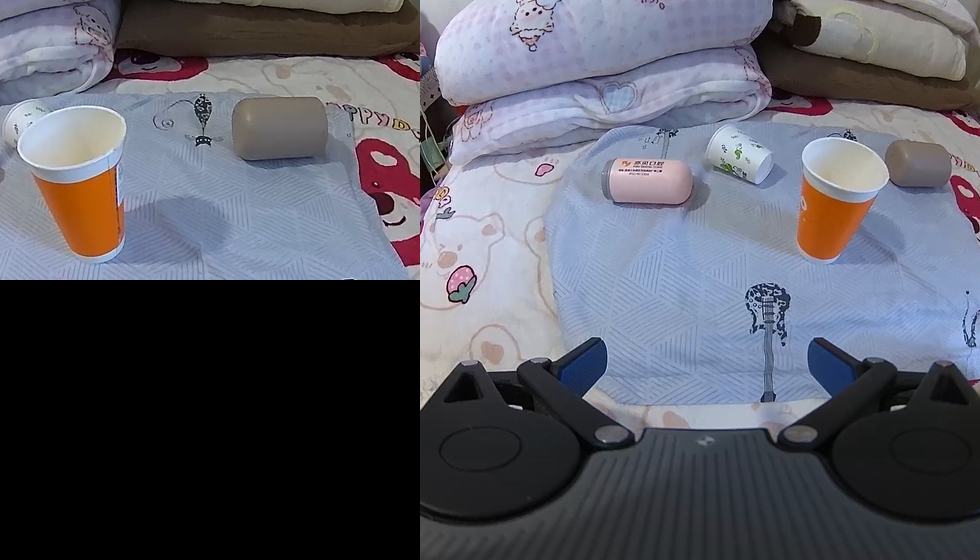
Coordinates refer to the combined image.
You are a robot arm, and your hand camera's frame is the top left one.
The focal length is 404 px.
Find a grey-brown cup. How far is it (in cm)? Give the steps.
Pixel: (279, 128)
Edges: (230, 130), (327, 126)
Span in pixels = √((327 - 230)² + (130 - 126)²) = 97 px
Actual span ≈ 11.5 cm
Depth = focal length · actual span / span in pixels = 404 · 11.5 / 97 = 47.9 cm
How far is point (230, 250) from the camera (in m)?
0.395
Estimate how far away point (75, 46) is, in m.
0.552
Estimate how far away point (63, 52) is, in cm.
54.7
